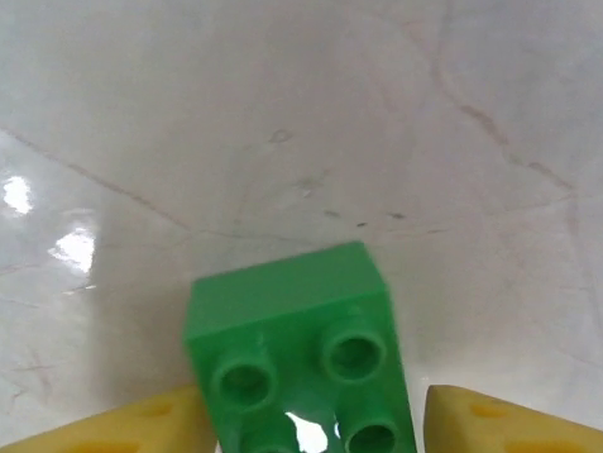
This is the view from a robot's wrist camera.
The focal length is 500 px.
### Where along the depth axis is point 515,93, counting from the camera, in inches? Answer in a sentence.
Point 515,93 lies at roughly 3.3 in from the camera.

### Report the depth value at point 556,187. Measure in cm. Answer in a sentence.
Relative to the camera, point 556,187 sits at a depth of 9.1 cm.

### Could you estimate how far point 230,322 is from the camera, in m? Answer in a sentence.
The distance from the camera to point 230,322 is 0.076 m.

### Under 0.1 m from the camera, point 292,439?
yes

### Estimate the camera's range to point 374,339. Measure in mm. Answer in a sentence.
In camera coordinates, point 374,339 has a depth of 74 mm.

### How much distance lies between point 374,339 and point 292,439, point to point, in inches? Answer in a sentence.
The real-world distance between point 374,339 and point 292,439 is approximately 0.9 in.

